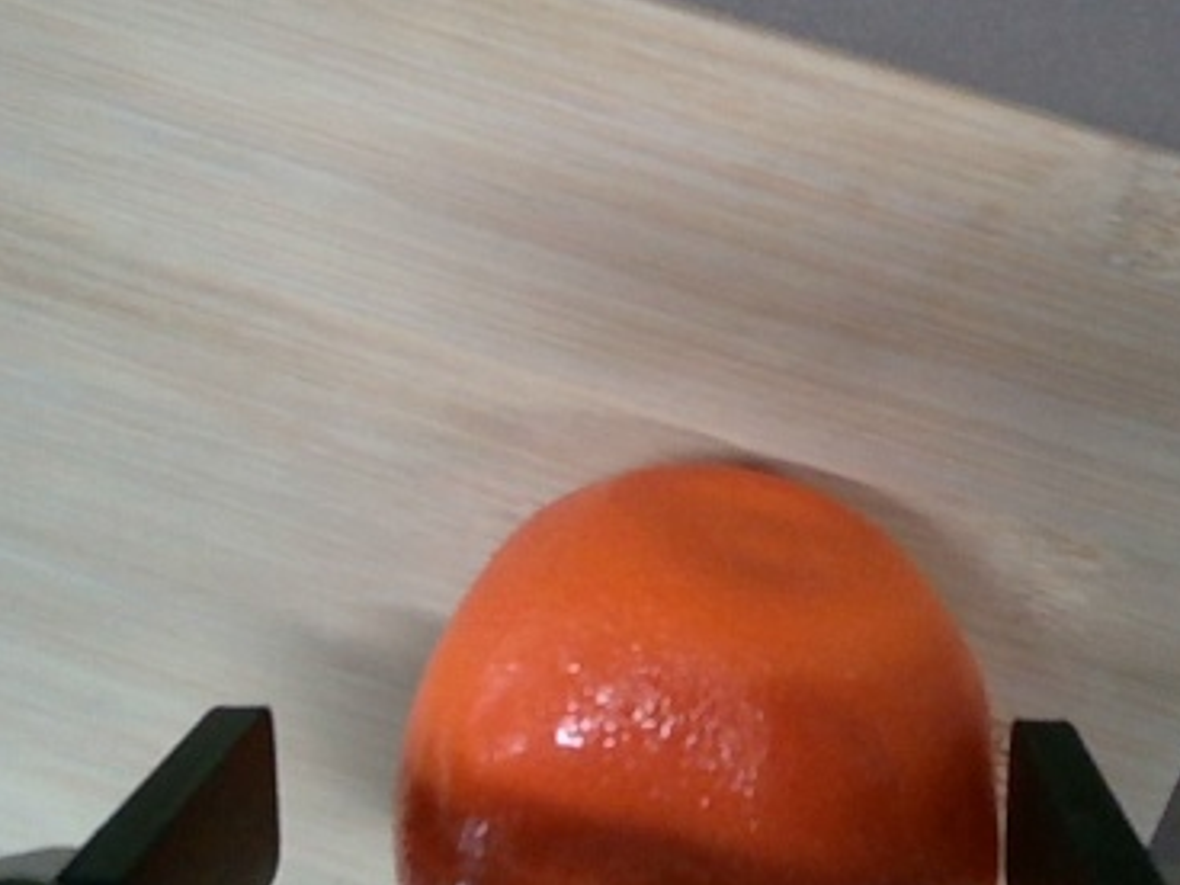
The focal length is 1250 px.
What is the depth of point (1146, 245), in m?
0.166
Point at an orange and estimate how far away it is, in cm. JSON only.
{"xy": [700, 783], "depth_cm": 13.2}
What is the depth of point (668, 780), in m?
0.133
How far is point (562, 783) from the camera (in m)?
0.134
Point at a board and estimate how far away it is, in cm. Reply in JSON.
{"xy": [187, 242], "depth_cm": 18.0}
